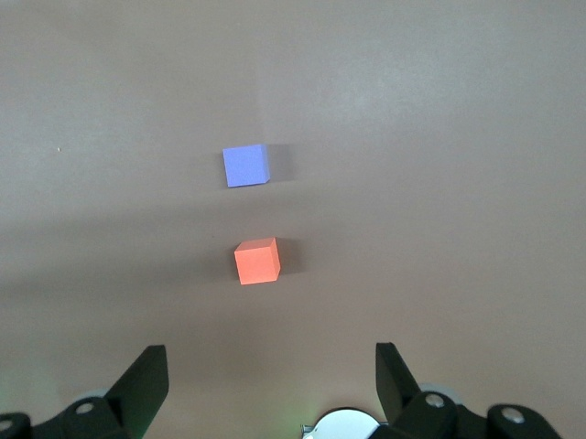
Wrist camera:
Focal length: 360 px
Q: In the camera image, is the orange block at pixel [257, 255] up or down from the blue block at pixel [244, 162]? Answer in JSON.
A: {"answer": "down"}
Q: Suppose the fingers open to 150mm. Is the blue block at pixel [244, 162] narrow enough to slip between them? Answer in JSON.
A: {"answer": true}
